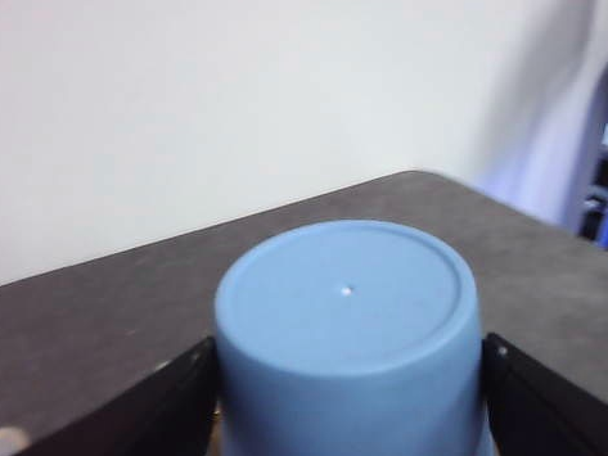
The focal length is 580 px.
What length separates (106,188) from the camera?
0.637 metres

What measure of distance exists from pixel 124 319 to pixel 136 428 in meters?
0.522

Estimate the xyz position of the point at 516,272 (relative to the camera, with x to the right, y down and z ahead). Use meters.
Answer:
(0.259, 0.055, 0.697)

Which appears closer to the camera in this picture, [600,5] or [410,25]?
[410,25]

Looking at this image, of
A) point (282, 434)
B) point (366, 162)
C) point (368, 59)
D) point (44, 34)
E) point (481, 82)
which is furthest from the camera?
point (481, 82)

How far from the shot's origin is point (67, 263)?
648 millimetres

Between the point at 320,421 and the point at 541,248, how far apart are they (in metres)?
0.720

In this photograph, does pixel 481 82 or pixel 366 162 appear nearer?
pixel 366 162

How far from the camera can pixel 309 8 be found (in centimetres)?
70.2

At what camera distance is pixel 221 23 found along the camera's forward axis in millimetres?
642

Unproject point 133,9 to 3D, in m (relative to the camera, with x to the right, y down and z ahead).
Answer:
(-0.163, -0.210, 0.582)

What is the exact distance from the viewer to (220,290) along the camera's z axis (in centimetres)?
12.3

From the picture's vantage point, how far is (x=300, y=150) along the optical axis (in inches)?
30.53

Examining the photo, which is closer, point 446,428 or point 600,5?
point 446,428

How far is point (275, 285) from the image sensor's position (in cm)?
12.2

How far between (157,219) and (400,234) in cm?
58.6

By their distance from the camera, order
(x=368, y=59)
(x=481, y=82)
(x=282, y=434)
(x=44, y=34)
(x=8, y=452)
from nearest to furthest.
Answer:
1. (x=282, y=434)
2. (x=8, y=452)
3. (x=44, y=34)
4. (x=368, y=59)
5. (x=481, y=82)

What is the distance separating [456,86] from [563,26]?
0.259 metres

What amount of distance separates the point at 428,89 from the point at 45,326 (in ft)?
1.990

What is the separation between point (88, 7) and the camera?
1.830 ft

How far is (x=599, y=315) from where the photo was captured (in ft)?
2.043

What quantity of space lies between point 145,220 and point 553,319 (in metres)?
0.466

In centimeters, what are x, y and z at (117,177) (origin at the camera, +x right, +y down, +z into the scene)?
(-19.6, -5.3, 63.9)
